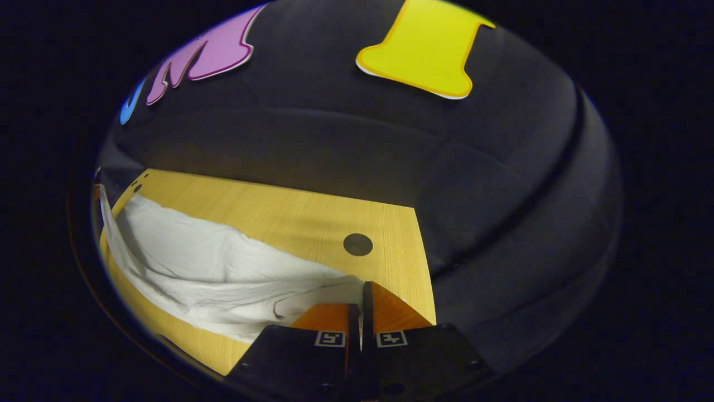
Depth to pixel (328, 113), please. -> 22.9 cm.
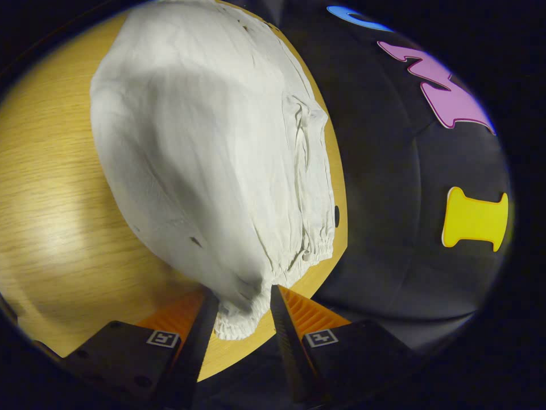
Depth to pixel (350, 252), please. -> 54.5 cm.
